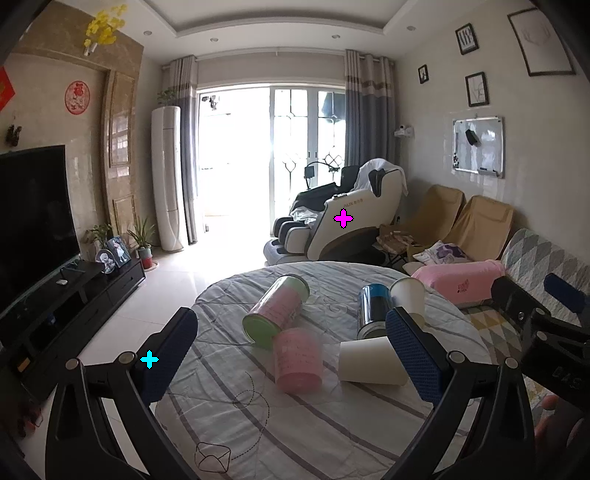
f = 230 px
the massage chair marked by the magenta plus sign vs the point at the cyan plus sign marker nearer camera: The point at the cyan plus sign marker.
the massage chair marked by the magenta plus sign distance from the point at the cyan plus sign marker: 1.8 m.
